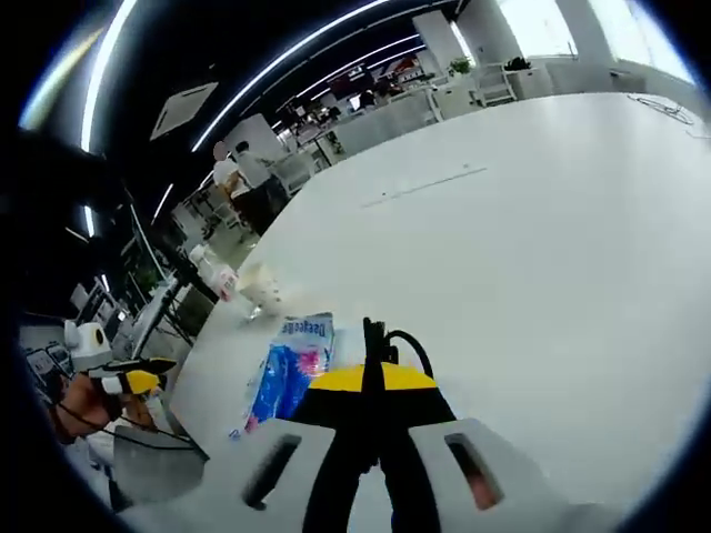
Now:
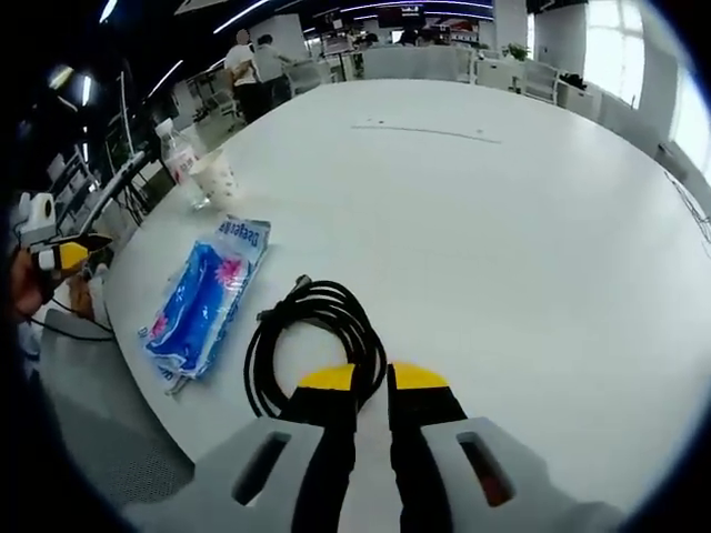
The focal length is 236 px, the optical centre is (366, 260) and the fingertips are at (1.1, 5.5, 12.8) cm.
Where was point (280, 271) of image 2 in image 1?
[353, 349]
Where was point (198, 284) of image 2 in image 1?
[284, 380]
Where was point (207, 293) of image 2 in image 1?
[295, 385]
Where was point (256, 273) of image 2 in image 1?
[332, 357]
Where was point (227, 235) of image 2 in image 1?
[293, 334]
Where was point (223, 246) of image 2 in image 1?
[296, 342]
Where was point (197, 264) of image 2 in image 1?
[277, 364]
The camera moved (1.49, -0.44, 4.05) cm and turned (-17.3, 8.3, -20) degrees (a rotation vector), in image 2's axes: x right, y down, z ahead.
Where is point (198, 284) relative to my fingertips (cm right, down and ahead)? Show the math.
Match in image 1: (284, 380)
Lens distortion: too large to triangulate
Depth by eye ≈ 18.9 cm
Right of the camera ≈ -16.6 cm
Down from the camera ≈ 2.4 cm
From the fingertips = (right, down, depth) − fingertips = (-16.6, 2.4, 18.9) − (1.1, 5.5, 12.8) = (-17.7, -3.1, 6.1) cm
Is that point where the fingertips would close? no
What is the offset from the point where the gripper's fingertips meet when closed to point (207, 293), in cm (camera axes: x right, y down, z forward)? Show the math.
Match in image 1: (295, 385)
Lens distortion: too large to triangulate
Depth by eye ≈ 19.2 cm
Right of the camera ≈ -15.7 cm
Down from the camera ≈ 3.3 cm
From the fingertips = (right, down, depth) − fingertips = (-15.7, 3.3, 19.2) − (1.1, 5.5, 12.8) = (-16.8, -2.2, 6.4) cm
Is that point where the fingertips would close? no
